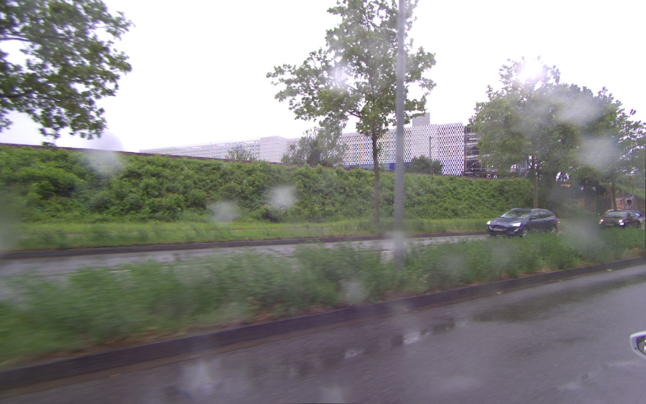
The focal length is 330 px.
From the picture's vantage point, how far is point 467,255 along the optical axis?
6.13 meters

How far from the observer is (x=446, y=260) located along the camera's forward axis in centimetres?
538

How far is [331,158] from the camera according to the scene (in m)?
73.5

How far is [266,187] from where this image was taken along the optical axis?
99.7 feet

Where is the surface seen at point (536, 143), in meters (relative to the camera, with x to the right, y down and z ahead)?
(15.56, -4.27, 24.38)

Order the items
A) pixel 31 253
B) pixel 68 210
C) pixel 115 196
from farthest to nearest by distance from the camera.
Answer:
pixel 115 196 → pixel 68 210 → pixel 31 253

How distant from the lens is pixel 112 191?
23.0m

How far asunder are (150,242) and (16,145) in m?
25.1

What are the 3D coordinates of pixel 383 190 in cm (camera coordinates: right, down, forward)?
(625, -147, 3556)

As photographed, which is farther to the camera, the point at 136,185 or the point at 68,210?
the point at 136,185

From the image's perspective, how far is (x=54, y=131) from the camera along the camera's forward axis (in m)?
11.3

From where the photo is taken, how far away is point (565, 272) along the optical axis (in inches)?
289

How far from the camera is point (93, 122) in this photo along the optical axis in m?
13.2

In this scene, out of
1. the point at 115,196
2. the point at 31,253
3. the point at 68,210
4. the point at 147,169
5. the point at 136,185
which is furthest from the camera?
the point at 147,169

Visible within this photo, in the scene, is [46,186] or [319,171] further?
[319,171]

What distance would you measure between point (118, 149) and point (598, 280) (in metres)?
33.6

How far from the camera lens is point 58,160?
24.6 metres

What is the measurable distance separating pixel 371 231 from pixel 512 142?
43.2 feet

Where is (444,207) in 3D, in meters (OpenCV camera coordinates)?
(13.49, 0.32, 37.37)

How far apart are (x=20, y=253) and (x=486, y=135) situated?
2500cm

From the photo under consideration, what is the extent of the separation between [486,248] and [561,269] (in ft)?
6.23

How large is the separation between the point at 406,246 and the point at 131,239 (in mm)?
8629

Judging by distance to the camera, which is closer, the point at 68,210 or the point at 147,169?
the point at 68,210
